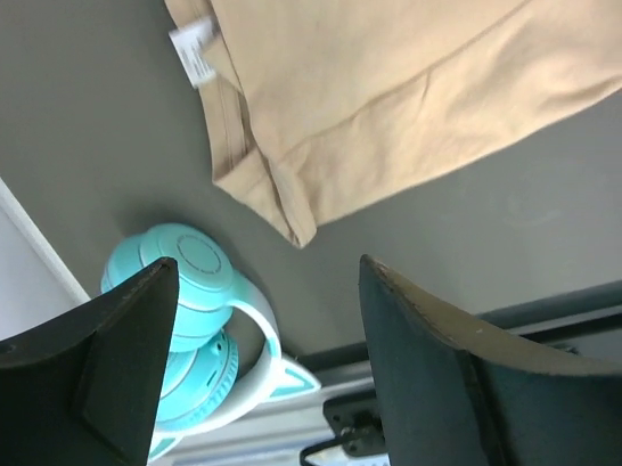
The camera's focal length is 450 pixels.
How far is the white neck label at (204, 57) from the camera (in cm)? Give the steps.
Actual size: about 3.1 cm
Opposite edges: (189, 24), (214, 78)
Size in the image = sqrt((214 - 189)^2 + (78 - 24)^2) = 60 px
Distance = focal length * actual size / size in the image = 450 * 3.1 / 60 = 23.2 cm
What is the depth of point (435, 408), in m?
0.08
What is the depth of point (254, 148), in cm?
28.1
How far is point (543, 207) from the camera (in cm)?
27.5
